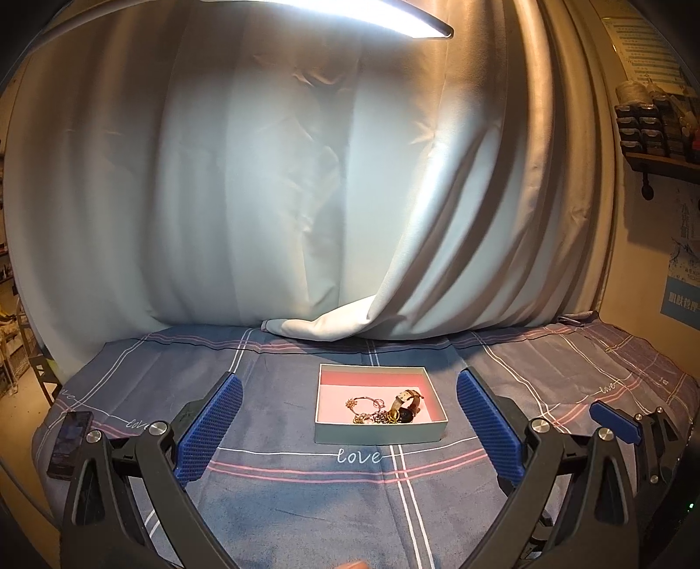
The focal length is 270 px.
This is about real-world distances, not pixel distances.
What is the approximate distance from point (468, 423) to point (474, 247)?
0.36 m

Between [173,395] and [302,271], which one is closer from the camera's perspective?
[173,395]

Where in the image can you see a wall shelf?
(661, 131)

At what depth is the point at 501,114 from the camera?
0.34 meters

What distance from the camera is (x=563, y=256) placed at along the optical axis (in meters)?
0.62

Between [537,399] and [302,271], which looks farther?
[302,271]

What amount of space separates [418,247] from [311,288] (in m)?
0.30

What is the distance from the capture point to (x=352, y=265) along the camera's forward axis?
0.56 metres

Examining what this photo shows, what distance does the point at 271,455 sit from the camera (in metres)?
0.32

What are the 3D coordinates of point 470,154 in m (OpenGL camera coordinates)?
(0.202, 0.235, -0.372)

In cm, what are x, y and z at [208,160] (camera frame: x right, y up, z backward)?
(-25.7, 24.3, -39.2)

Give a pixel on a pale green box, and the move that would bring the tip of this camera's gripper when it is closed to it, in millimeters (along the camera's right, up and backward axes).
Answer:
[379,433], offset (44, -168, -223)

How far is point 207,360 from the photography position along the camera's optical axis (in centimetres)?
53.4

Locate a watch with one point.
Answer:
[407, 407]

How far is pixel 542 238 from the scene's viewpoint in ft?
1.94

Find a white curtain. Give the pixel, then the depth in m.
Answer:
(306, 219), 0.557 m

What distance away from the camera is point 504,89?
12.78 inches

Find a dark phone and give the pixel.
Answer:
(70, 444)

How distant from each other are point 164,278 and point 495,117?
2.525 feet

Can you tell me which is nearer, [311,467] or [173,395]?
[311,467]

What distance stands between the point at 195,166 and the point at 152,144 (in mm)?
127

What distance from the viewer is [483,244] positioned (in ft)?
1.73
